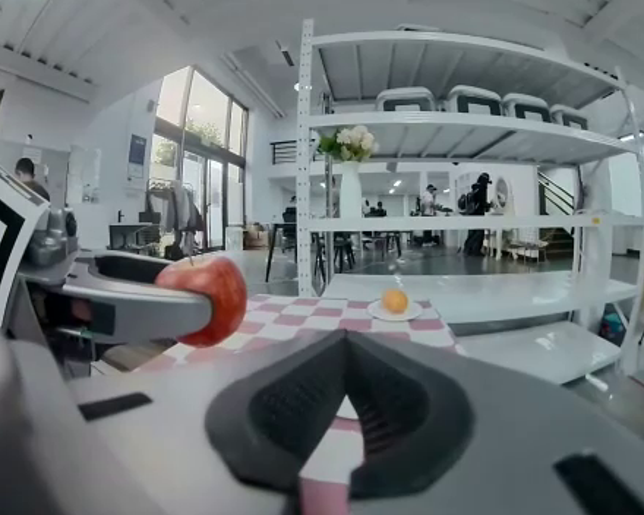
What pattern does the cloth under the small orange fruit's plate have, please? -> Pink and white checks.
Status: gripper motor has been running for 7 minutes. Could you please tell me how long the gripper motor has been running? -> 7 minutes.
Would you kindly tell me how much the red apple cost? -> Sorry, the photo can't show that.
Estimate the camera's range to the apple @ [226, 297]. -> roughly 0.17 m
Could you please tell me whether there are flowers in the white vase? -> Yes, there are.
